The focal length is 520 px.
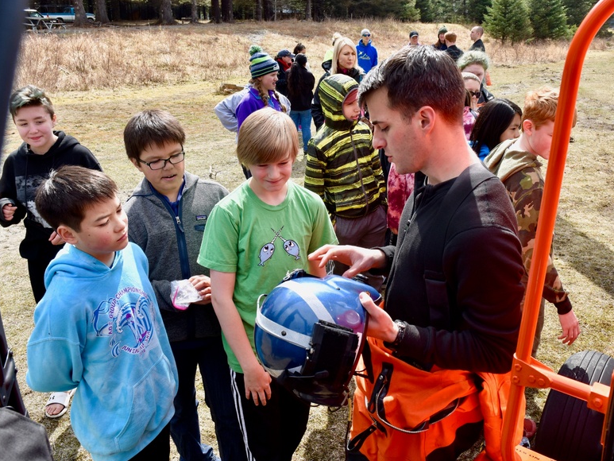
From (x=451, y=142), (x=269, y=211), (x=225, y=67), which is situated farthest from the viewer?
(x=225, y=67)

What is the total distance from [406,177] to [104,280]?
2379 millimetres

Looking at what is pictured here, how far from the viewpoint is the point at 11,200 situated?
11.5ft

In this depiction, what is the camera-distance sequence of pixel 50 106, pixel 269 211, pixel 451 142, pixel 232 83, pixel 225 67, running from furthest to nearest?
pixel 225 67 > pixel 232 83 > pixel 50 106 > pixel 269 211 > pixel 451 142

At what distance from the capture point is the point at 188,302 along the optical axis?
2.49 metres

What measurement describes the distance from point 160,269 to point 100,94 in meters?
15.7

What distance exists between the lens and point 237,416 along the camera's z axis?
2.59 meters

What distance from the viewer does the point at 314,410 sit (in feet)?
12.5

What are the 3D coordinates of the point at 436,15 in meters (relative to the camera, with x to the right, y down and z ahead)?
(14.61, -24.22, 57.26)

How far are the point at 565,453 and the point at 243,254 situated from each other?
2.06 meters

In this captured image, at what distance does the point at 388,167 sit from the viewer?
4.63 m

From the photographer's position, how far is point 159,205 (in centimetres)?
267

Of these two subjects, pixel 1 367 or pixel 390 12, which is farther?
pixel 390 12

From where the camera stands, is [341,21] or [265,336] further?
[341,21]

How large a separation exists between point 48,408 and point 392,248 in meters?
2.87

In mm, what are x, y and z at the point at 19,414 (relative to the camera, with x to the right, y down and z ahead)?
(-822, 527, 1544)

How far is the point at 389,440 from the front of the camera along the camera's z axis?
77.5 inches

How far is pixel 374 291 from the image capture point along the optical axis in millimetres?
1973

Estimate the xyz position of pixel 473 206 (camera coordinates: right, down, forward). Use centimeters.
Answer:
(55, -8, 167)

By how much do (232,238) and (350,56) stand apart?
447 centimetres

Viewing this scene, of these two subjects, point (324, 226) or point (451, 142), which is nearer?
point (451, 142)

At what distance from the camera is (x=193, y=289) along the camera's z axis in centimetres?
254

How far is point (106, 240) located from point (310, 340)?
1.02 meters
